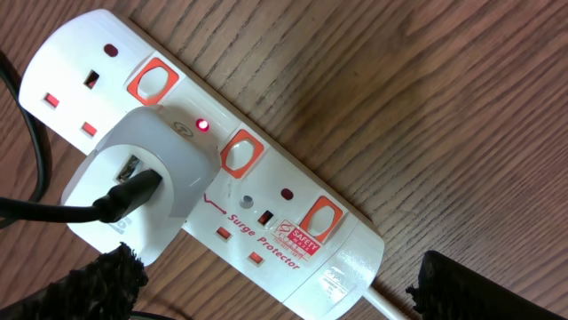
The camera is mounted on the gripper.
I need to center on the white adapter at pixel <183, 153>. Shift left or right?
My answer: left.
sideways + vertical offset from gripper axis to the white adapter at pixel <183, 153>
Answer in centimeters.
It's 3.8 centimetres to the left and 2.7 centimetres up.
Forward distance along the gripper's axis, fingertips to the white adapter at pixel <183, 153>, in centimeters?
It's 3.0 centimetres.
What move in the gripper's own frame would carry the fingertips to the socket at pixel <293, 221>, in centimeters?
The TCP reaches the socket at pixel <293, 221> after a tool-frame translation of 0.6 centimetres to the right, 2.1 centimetres down and 5.0 centimetres forward.
